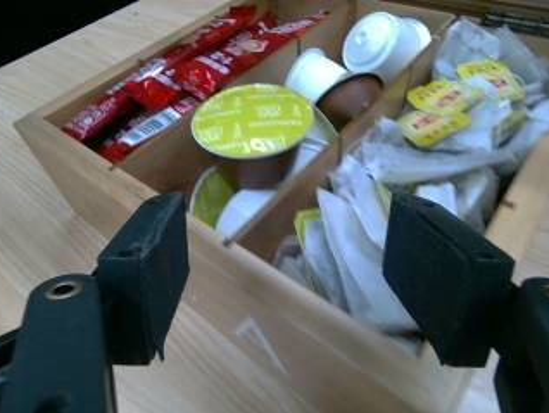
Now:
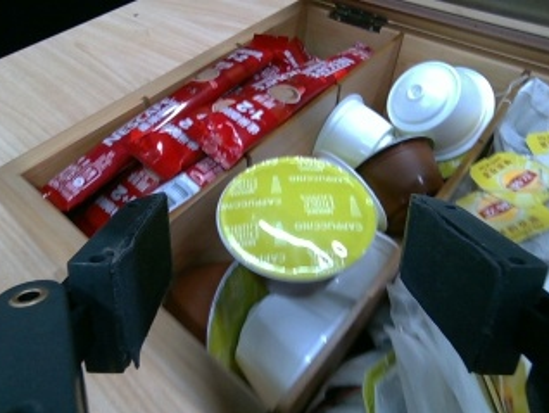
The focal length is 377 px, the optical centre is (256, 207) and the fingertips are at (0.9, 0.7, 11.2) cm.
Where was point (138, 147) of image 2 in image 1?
[134, 92]
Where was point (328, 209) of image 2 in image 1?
[276, 113]
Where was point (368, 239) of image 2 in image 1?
[306, 129]
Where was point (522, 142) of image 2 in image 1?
[453, 72]
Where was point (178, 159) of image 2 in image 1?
[165, 97]
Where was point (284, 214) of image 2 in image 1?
[241, 118]
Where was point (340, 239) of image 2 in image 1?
[284, 130]
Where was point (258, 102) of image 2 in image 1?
[228, 52]
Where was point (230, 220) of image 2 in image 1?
[201, 126]
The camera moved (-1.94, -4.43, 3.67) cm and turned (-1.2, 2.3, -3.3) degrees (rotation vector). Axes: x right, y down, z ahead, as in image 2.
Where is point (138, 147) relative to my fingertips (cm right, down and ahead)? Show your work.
In image 1: (134, 92)
Lens distortion: small
Without the rotation = (134, 92) rotated by (1.2, -2.3, 3.3) degrees = (123, 74)
Shift in y = 74 - 147 = -73 px
Pixels from centre = 74 - 207 = -133 px
Depth = (focal length · move down - pixels from centre · move ahead) / shift = (377 · (-4.43) - (-133) · 3.67) / (-73) = (-1670.11 - (-488.11)) / (-73) = -1182 / (-73) = 16.2 cm
Right of the camera = (x - centre x) · depth / focal length = (138 - 256) · 16.2 / 377 = -5.1 cm
Down from the camera = (y - centre y) · depth / focal length = (147 - 207) · 16.2 / 377 = -2.6 cm
From the fingertips = (right, down, depth) - fingertips = (-5.1, -2.6, 16.2) - (0.9, 0.7, 11.2) = (-6.0, -3.3, 5.0) cm
Between the fingers? no
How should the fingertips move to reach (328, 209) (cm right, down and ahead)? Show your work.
In image 1: (276, 113)
Lens distortion: small
Without the rotation = (276, 113) rotated by (1.2, -2.3, 3.3) degrees = (267, 106)
Shift in y = 106 - 209 = -103 px
Pixels from centre = 106 - 207 = -101 px
Depth = (focal length · move down - pixels from centre · move ahead) / shift = (377 · (-4.43) - (-101) · 3.67) / (-103) = (-1670.11 - (-370.67)) / (-103) = -1299.44 / (-103) = 12.6 cm
Right of the camera = (x - centre x) · depth / focal length = (328 - 256) · 12.6 / 377 = 2.4 cm
Down from the camera = (y - centre y) · depth / focal length = (209 - 207) · 12.6 / 377 = 0.1 cm
From the fingertips = (right, down, depth) - fingertips = (2.4, 0.1, 12.6) - (0.9, 0.7, 11.2) = (1.5, -0.6, 1.4) cm
Between the fingers? maybe
